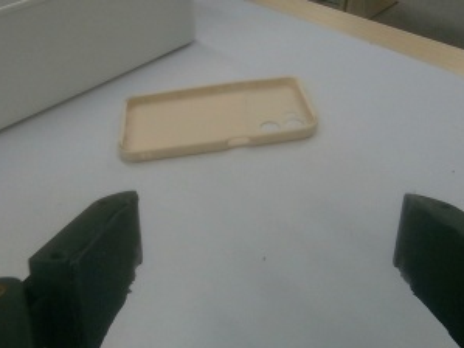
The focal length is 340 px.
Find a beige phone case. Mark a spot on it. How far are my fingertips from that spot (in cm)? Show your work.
Where the fingertips would meet: at (263, 206), depth: about 11.2 cm
Beige phone case: at (216, 118), depth: about 30.0 cm
Forward = object depth - fingertip depth = 30.0 - 11.2 = 18.8 cm
Right of the fingertips: about -2.7 cm
Down from the fingertips: about -6.6 cm
Distance = sqrt(forward^2 + right^2 + down^2) = sqrt(18.8^2 + (-2.7)^2 + (-6.6)^2) = 20.1 cm
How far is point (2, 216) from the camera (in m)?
0.24
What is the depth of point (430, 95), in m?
0.30
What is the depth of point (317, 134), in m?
0.28
